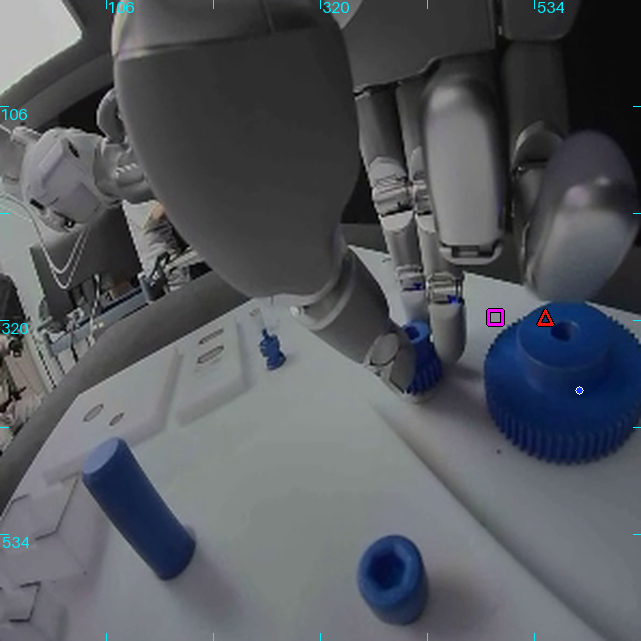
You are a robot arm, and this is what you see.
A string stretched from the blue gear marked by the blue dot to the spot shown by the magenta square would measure 7.6 cm.
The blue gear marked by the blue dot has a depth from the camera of 6.7 cm.
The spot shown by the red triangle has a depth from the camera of 9.1 cm.
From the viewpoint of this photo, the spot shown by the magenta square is 13.9 cm away.
